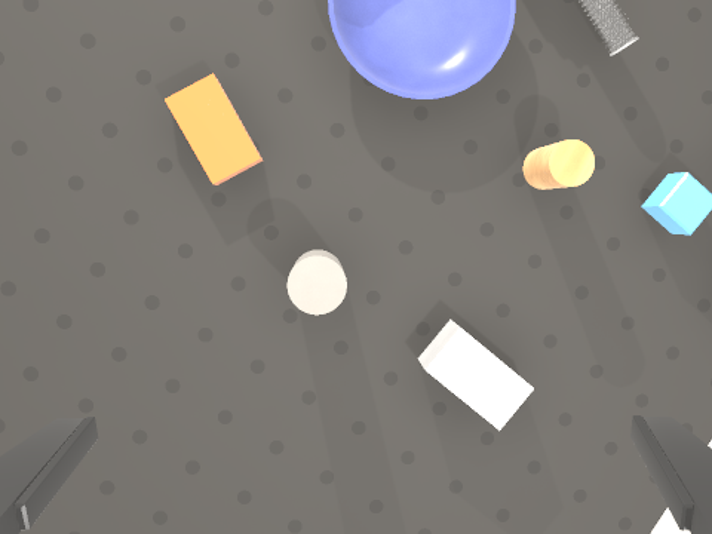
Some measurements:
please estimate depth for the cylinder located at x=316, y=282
394 mm
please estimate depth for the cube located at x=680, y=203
438 mm
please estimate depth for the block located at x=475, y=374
434 mm
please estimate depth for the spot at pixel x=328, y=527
472 mm
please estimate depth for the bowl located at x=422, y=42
447 mm
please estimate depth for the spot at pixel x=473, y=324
466 mm
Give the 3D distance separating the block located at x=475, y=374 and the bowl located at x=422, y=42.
207 mm
